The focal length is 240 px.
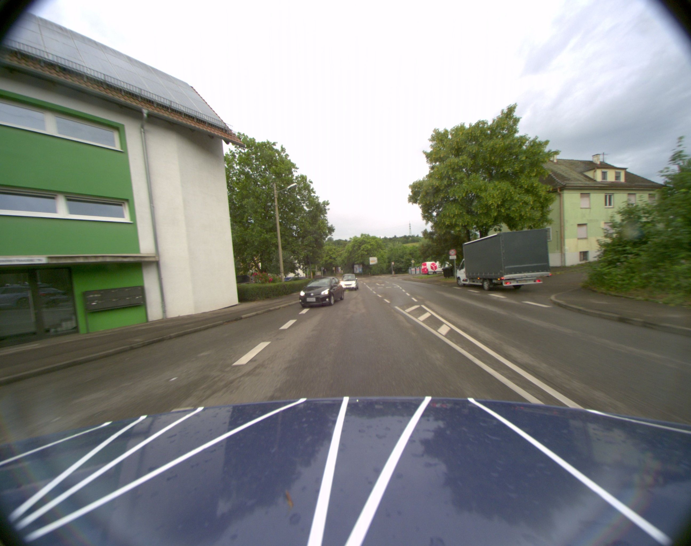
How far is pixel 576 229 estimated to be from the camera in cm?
2272

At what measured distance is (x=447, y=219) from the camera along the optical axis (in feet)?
60.4

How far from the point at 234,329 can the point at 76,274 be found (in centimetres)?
566

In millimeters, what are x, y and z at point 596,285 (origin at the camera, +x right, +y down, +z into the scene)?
(11419, 427, 11096)

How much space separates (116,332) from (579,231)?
112ft

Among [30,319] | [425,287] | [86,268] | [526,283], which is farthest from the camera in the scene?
[425,287]

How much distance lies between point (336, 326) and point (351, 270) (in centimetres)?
7196

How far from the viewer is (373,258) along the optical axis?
204 feet

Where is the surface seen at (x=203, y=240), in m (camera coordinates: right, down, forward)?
(-7.02, -1.74, 11.89)

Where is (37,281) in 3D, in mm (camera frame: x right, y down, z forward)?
(-10022, 203, 7875)

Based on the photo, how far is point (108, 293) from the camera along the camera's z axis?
8793 mm

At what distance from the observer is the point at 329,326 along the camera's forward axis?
8.05m

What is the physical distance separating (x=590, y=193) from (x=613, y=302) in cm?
2153

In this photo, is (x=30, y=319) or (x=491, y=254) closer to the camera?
(x=30, y=319)

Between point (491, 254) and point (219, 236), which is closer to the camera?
point (219, 236)

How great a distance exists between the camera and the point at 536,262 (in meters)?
12.5

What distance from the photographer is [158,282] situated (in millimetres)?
9984

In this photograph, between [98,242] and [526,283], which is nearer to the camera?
[98,242]

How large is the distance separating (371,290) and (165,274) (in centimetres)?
1490

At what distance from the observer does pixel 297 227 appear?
31965 mm

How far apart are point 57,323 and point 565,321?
59.6 feet

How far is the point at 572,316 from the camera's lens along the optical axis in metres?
7.54

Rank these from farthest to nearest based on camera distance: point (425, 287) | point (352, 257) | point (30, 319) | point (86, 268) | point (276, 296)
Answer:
point (352, 257) → point (425, 287) → point (276, 296) → point (30, 319) → point (86, 268)
